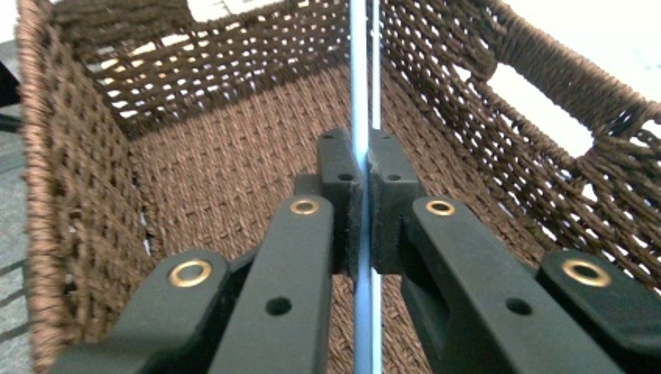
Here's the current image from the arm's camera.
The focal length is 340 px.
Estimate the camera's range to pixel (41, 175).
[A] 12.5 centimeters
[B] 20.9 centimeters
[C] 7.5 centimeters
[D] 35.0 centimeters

[A] 12.5 centimeters

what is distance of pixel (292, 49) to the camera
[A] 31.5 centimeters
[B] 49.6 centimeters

[A] 31.5 centimeters

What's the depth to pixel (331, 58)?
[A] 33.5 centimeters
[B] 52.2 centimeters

[A] 33.5 centimeters

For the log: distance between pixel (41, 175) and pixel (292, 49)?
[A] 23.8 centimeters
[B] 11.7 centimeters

[A] 23.8 centimeters

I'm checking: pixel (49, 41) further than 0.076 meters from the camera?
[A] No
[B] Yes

[B] Yes

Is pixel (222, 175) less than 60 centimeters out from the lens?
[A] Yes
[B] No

[A] Yes

